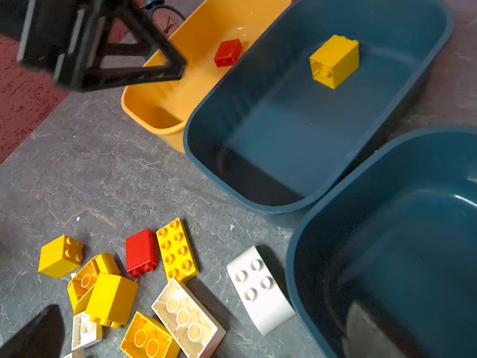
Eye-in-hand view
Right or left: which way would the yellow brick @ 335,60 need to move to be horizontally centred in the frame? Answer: Left
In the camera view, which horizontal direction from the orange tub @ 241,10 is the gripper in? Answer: Left
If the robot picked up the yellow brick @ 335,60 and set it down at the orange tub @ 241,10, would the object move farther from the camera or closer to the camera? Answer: Farther
